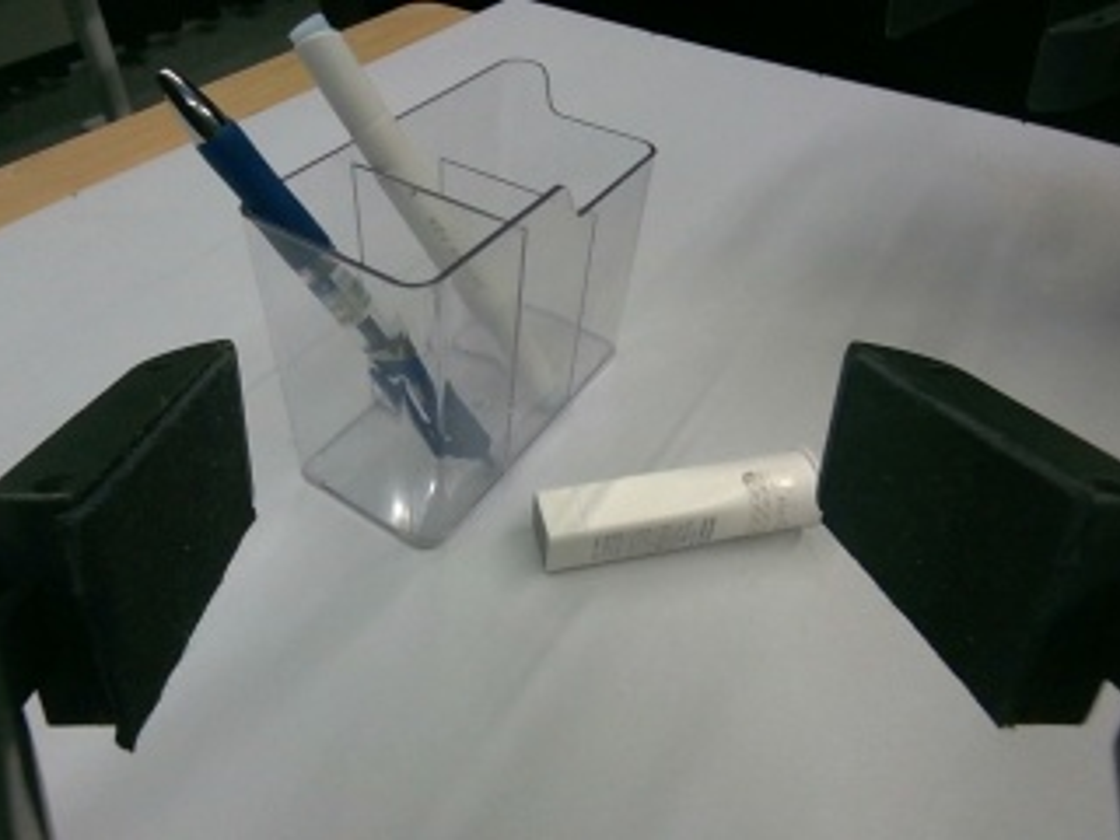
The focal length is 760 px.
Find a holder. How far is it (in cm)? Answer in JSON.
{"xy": [505, 306], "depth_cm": 20.6}
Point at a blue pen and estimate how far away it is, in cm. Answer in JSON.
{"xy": [442, 421], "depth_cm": 20.9}
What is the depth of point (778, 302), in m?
0.338
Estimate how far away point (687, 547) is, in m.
0.246
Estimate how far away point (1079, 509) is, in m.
0.068
